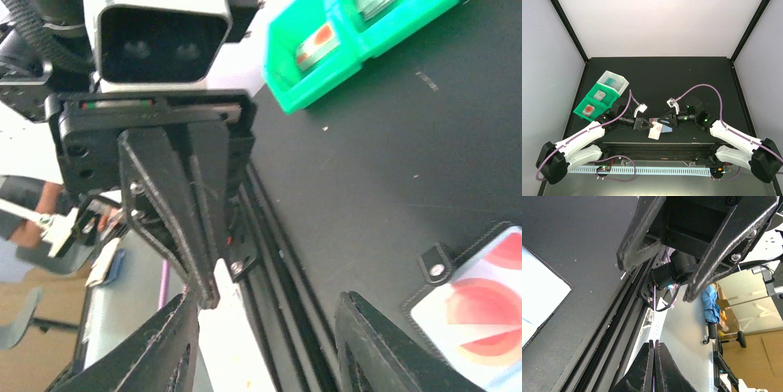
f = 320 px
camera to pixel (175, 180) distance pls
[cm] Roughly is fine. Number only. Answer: 14
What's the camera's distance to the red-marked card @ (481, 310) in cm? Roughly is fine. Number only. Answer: 21
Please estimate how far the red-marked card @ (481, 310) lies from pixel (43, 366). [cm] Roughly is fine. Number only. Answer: 240
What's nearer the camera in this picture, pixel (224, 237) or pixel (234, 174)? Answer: pixel (224, 237)
